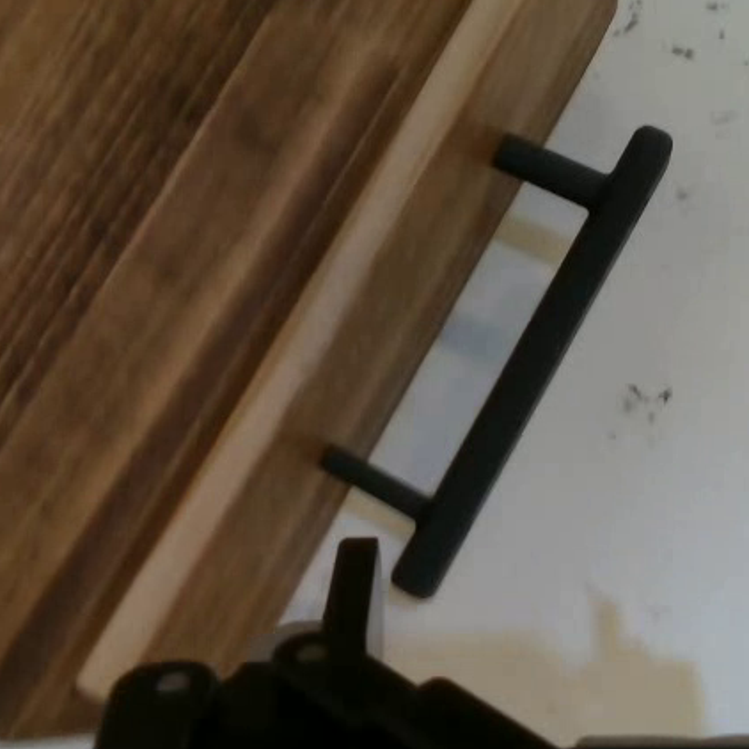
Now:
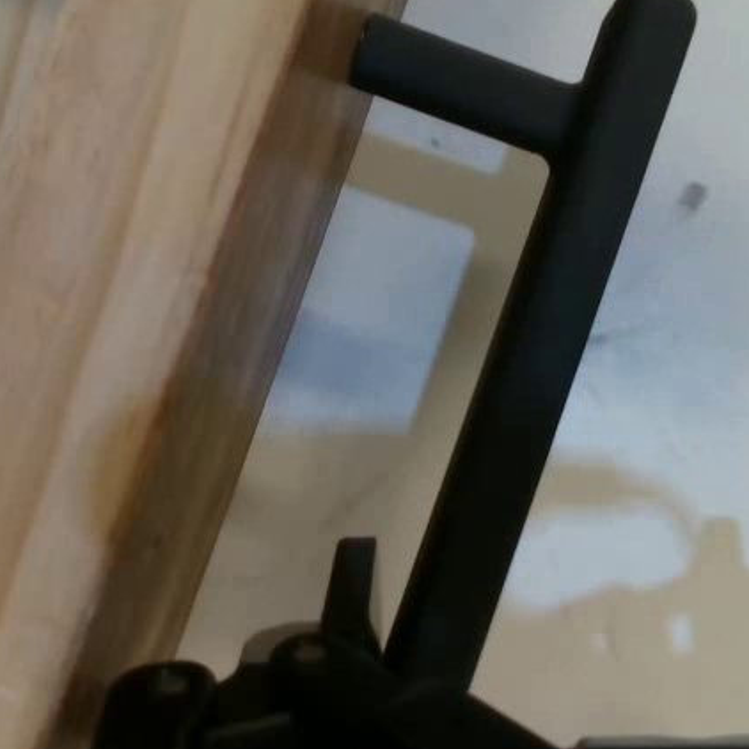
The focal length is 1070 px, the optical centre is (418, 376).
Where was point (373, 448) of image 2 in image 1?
out of view
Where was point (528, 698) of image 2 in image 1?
out of view
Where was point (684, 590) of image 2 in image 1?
out of view
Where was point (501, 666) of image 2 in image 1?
out of view
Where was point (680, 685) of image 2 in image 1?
out of view
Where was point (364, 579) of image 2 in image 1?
on the gripper
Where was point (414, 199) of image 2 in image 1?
out of view
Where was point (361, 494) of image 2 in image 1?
out of view
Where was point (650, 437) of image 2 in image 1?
out of view
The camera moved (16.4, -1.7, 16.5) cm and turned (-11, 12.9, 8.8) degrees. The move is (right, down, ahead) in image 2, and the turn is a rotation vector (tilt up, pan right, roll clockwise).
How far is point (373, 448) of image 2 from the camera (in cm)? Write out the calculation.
In image 1: out of view, so can't triangulate
Depth by eye ≈ 25.6 cm
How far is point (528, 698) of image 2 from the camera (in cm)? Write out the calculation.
In image 1: out of view, so can't triangulate
Depth by eye ≈ 25.2 cm
